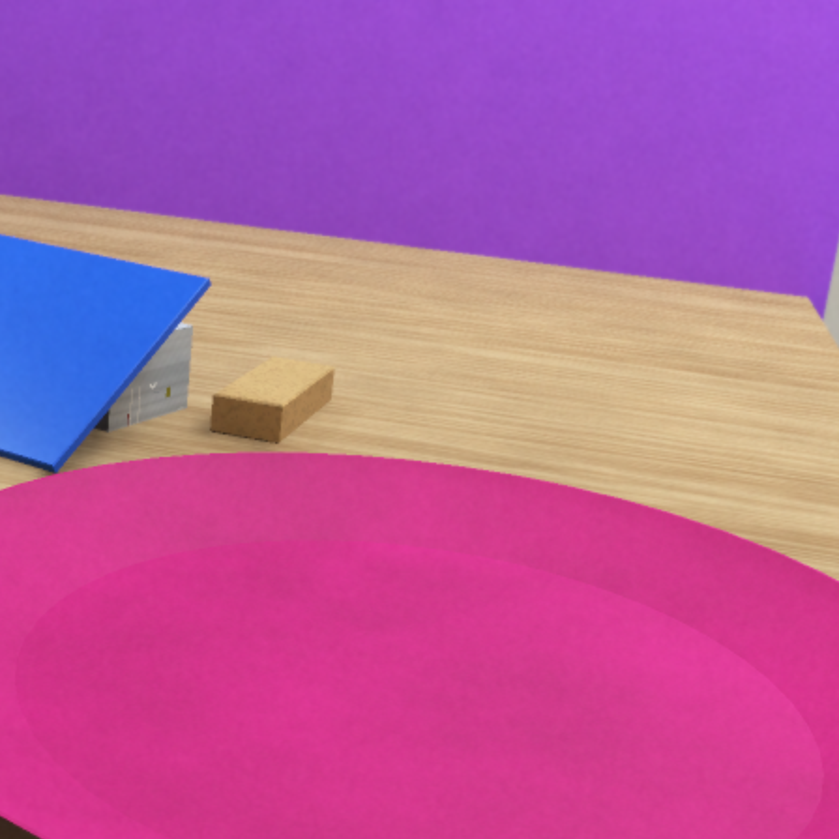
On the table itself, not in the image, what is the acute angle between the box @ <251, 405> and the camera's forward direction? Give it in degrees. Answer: 11°
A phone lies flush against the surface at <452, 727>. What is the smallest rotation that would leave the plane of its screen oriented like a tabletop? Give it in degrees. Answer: 0°
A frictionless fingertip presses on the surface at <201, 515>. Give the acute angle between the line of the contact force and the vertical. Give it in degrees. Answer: 23°
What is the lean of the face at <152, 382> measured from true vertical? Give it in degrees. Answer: 0°
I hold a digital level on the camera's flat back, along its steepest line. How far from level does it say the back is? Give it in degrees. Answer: 75°
